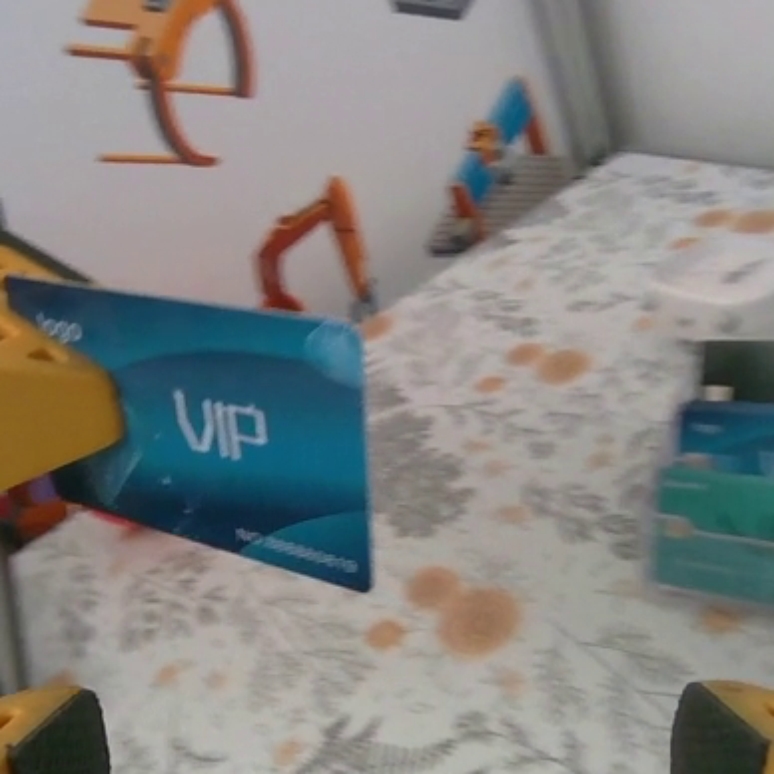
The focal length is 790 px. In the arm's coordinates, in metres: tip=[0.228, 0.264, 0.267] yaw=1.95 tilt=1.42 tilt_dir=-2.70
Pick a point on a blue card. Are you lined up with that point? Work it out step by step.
Blue card: pixel (238, 457)
Where the gripper would land if it went straight down: below the image
Error right in the image ≈ -0.030 m
Error up in the image ≈ 0.063 m
Image right, in the arm's axes = (cos(yaw), sin(yaw)) = (cos(1.95), sin(1.95)) = (-0.370, 0.929)
Image up, in the arm's axes = (-sin(yaw), cos(yaw)) = (-0.929, -0.370)
Move = error right · image right + error up · image up = -0.030 · (-0.370, 0.929) + 0.063 · (-0.929, -0.370) = (-0.047, -0.051) m
Goal = tip + move = (0.228, 0.264) + (-0.047, -0.051) = (0.181, 0.213) m
Distance to move = √((-0.047)² + (-0.051)²) = 0.069 m
Lined up (within 0.02 m)? 0.069 ≥ 0.02, so no
